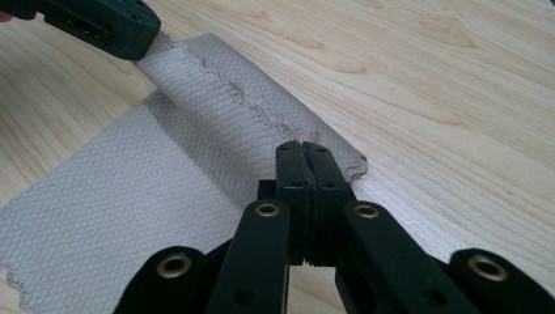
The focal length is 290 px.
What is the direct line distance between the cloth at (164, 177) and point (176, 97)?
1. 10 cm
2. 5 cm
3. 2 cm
2
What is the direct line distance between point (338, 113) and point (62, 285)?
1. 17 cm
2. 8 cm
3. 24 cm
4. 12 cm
1
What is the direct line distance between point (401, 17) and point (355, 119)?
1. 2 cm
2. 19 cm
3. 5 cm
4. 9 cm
4
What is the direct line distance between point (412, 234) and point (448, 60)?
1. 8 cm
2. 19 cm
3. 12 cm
3
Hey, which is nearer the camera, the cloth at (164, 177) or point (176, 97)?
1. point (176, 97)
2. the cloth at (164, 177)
1
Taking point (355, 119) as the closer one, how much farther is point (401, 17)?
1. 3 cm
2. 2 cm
1
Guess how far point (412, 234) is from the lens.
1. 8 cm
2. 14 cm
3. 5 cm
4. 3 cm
2
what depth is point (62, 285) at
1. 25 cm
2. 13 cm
2
